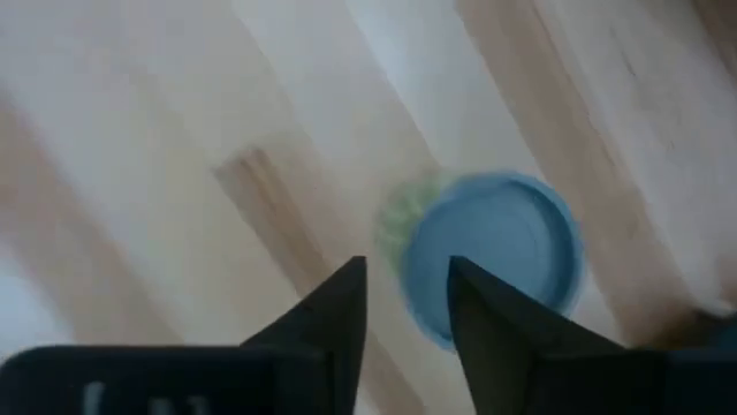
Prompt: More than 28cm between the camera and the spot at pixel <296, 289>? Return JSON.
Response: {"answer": false}

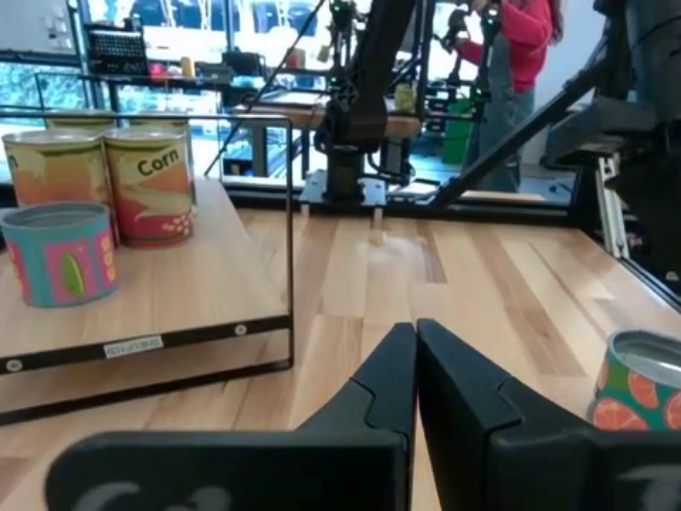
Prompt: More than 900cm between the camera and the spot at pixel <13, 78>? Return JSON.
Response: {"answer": false}

